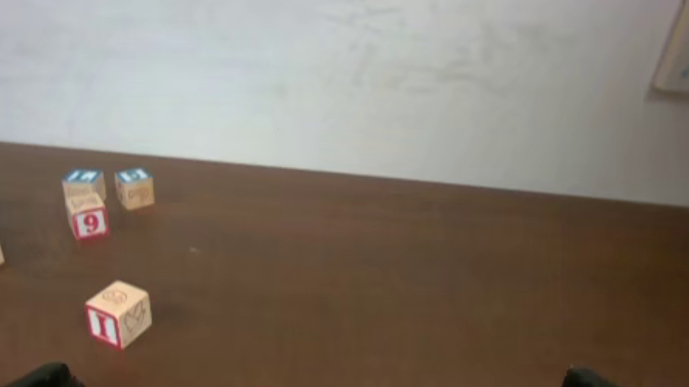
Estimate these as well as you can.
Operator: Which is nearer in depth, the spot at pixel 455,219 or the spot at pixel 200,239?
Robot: The spot at pixel 200,239
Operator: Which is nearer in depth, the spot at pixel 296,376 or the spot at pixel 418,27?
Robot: The spot at pixel 296,376
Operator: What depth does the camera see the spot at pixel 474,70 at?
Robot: Approximately 57.4 cm
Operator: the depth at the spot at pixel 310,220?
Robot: Approximately 51.8 cm
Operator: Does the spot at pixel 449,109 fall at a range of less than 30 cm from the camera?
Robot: No
